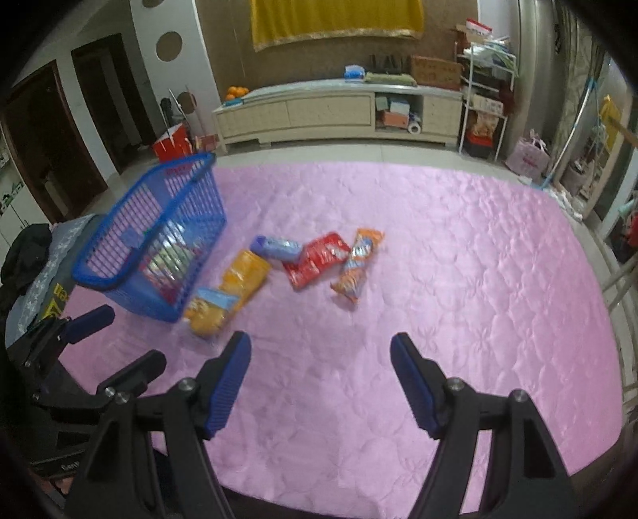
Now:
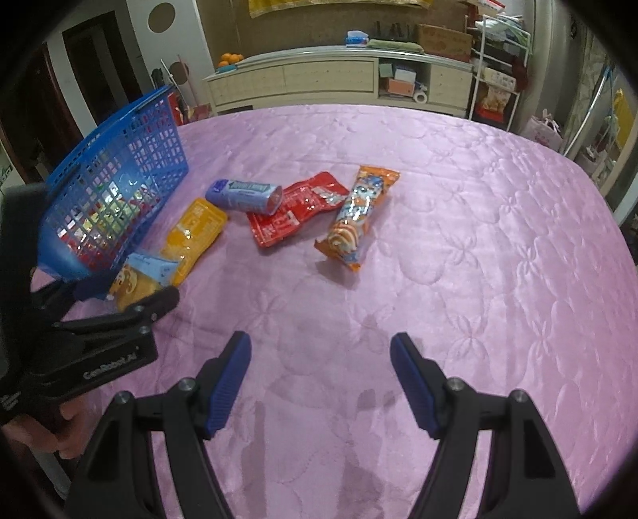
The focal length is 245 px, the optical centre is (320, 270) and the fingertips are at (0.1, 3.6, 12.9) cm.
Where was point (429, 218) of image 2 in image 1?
[404, 263]
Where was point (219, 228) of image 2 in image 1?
[264, 273]
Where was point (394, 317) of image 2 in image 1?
[378, 328]
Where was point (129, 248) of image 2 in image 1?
[191, 284]
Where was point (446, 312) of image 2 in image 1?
[411, 326]
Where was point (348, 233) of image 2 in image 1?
[350, 279]
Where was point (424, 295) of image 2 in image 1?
[398, 315]
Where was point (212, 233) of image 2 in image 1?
[260, 277]
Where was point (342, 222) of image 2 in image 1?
[346, 272]
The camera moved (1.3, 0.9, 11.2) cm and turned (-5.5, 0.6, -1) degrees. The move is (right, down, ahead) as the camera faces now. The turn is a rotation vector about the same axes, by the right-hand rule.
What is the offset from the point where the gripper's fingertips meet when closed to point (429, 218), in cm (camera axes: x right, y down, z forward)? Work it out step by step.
Match in image 1: (404, 263)
Lens distortion: too large to triangulate
Depth by eye ≈ 19.1 cm
Right of the camera ≈ 9.3 cm
Down from the camera ≈ -4.5 cm
From the fingertips = (right, down, depth) - fingertips = (9.3, -4.5, 19.1) - (0.1, 3.6, 12.9) = (9.2, -8.1, 6.2) cm
Would the fingertips close on that exact spot? no
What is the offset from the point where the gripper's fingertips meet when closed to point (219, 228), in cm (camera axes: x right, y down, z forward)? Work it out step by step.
Match in image 1: (264, 273)
Lens distortion: too large to triangulate
Depth by eye ≈ 19.8 cm
Right of the camera ≈ -8.8 cm
Down from the camera ≈ -3.7 cm
From the fingertips = (right, down, depth) - fingertips = (-8.8, -3.7, 19.8) - (0.1, 3.6, 12.9) = (-8.9, -7.3, 6.9) cm
Would the fingertips close on that exact spot? no
